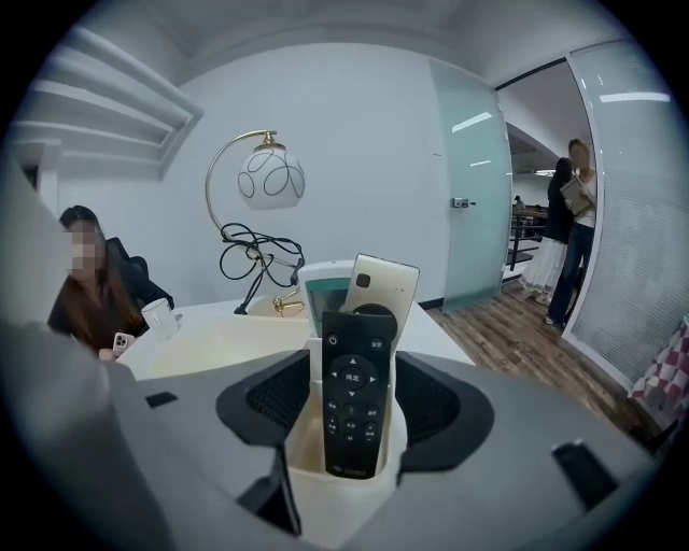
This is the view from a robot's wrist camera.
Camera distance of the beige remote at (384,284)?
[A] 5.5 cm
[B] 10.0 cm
B
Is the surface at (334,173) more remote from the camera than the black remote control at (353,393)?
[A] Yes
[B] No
A
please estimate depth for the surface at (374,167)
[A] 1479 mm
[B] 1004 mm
B
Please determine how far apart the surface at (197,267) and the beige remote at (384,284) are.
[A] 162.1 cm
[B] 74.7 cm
A
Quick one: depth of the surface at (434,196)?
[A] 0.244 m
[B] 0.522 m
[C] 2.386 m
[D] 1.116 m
D
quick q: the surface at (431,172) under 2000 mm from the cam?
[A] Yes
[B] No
A
